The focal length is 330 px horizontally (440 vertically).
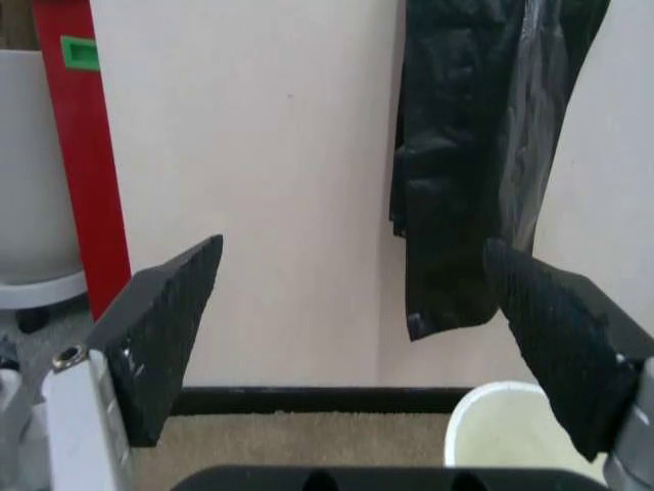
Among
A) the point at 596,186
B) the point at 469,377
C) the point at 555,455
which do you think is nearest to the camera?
the point at 555,455

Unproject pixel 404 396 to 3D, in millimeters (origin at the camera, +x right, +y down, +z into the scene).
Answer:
(177, 243, 722)

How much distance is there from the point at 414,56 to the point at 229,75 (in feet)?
0.876

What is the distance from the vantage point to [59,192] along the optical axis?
751mm

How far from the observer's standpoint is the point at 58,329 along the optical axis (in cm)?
85.5

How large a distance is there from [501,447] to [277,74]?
511 millimetres

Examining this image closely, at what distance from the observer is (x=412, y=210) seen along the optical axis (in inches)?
18.52

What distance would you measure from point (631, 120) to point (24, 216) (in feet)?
3.948

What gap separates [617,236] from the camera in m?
0.632

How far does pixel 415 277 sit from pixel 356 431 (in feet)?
1.089

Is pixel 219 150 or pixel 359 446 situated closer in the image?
pixel 219 150

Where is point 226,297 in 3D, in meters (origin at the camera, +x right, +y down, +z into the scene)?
(-0.181, 0.068, 0.616)

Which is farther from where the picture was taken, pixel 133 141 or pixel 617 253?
pixel 617 253

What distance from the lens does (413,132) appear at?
45.5 cm

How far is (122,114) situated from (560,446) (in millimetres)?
712

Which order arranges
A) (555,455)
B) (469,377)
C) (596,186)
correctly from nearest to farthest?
(555,455), (596,186), (469,377)

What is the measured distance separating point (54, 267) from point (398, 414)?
88.1cm

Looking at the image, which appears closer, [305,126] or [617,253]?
[305,126]

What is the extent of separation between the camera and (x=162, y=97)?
0.493 meters

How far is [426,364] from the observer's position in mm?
701

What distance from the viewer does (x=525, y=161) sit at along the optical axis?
50.2 cm

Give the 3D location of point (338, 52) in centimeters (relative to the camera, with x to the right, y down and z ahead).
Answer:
(2.3, -21.9, 49.2)

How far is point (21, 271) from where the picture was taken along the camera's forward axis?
0.789 metres
